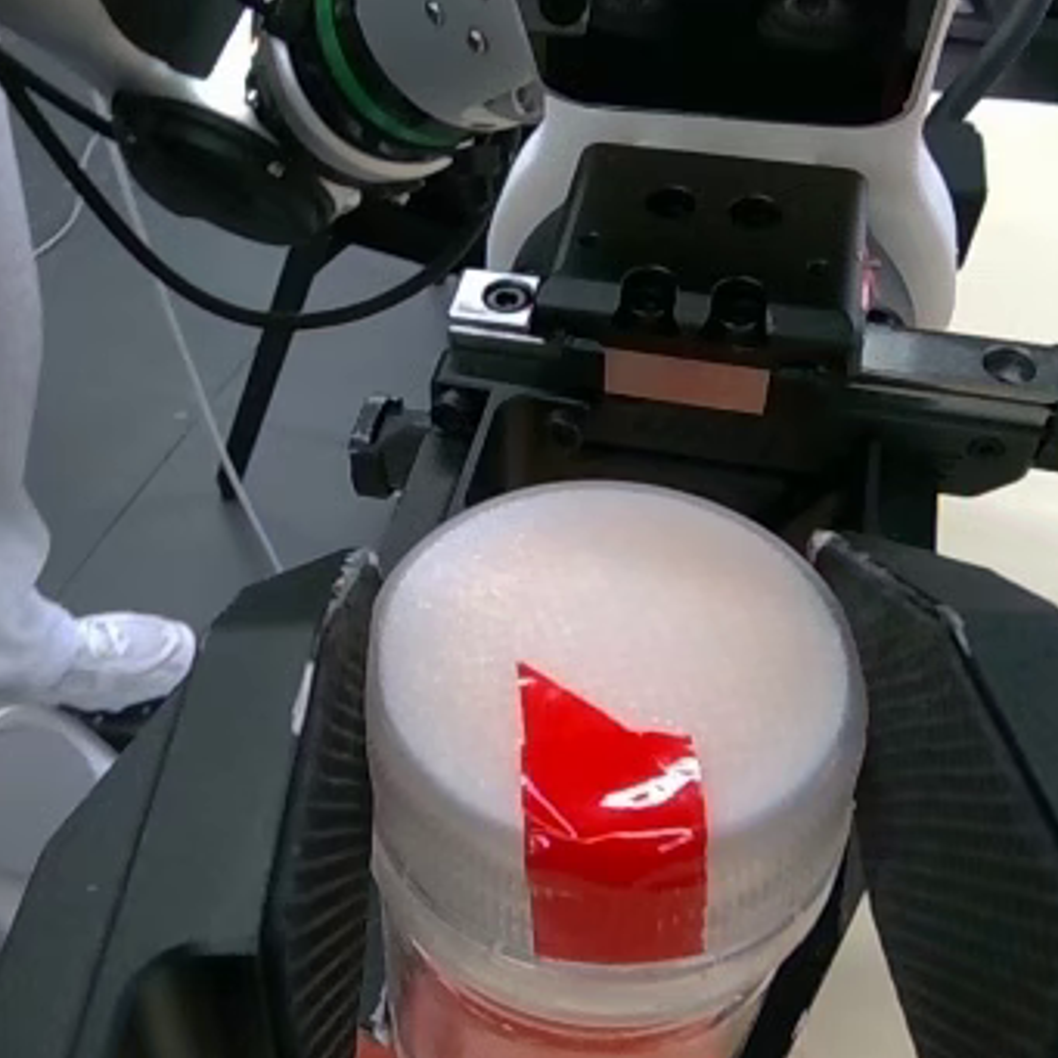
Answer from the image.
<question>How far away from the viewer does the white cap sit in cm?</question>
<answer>8.3 centimetres.</answer>
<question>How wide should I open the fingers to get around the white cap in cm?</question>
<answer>3.3 centimetres.</answer>
